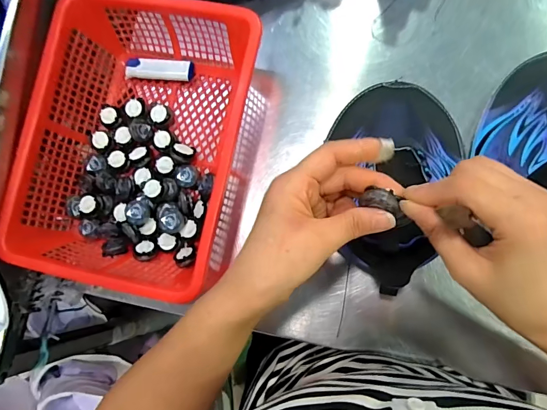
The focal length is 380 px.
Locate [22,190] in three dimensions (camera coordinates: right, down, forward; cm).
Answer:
(-26.7, -1.3, 42.2)

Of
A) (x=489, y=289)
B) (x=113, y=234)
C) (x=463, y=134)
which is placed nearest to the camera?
(x=489, y=289)

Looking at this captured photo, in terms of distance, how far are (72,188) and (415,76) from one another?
0.418 meters

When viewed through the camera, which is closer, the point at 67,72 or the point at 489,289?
the point at 489,289

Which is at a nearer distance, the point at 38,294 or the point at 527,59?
the point at 527,59

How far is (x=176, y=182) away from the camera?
448mm

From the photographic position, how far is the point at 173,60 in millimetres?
485

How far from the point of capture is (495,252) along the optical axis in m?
0.220

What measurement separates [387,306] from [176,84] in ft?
1.175

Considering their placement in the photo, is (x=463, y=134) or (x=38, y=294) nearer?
(x=463, y=134)

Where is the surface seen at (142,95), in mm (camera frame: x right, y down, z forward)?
(-160, -134, 492)

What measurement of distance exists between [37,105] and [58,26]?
0.293 feet

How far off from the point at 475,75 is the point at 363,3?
15.7cm

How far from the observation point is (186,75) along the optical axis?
0.472 metres

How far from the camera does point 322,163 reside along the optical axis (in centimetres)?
26.2

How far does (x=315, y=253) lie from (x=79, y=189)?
343mm

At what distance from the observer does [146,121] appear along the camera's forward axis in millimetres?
464

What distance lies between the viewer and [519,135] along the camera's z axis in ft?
1.180

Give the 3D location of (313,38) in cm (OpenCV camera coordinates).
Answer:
(4.9, -19.7, 47.0)

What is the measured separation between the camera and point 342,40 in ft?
1.522

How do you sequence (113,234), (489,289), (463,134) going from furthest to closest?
(113,234), (463,134), (489,289)

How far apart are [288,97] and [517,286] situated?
0.325 meters

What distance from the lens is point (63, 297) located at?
0.510 meters
